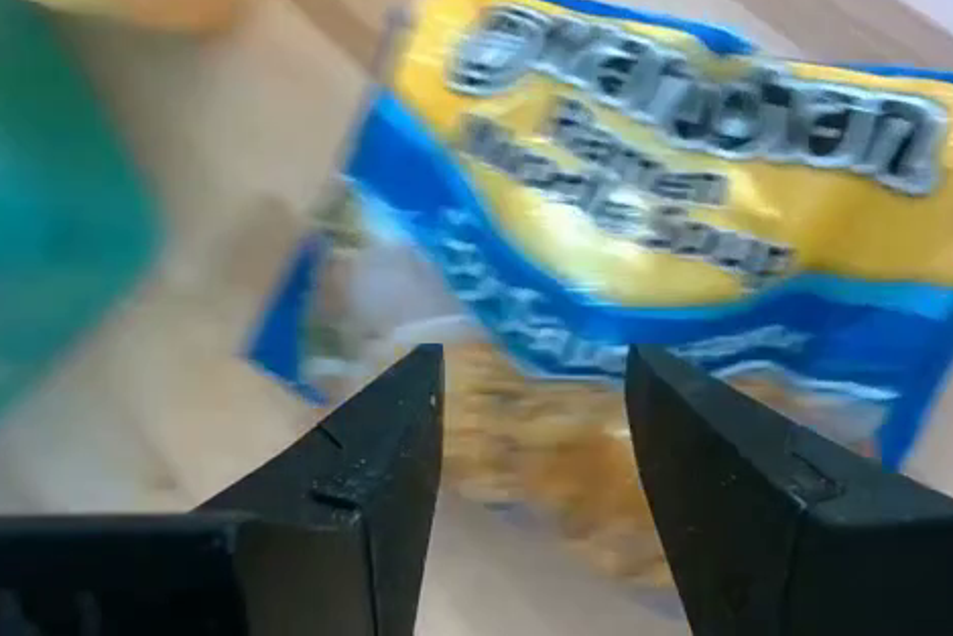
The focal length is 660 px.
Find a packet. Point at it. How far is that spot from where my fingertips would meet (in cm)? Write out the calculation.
Where the fingertips would meet: pixel (553, 383), depth ≈ 10.9 cm
Packet: pixel (624, 181), depth ≈ 11.8 cm
Ahead = object depth − fingertip depth = 11.8 − 10.9 = 0.9 cm
Right of the fingertips ≈ 1.4 cm
Down from the fingertips ≈ -3.4 cm
Total distance = √(ahead² + right² + down²) = √(0.9² + 1.4² + (-3.4)²) = 3.8 cm
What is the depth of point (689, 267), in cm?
11.2
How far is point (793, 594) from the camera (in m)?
0.065
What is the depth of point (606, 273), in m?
0.116
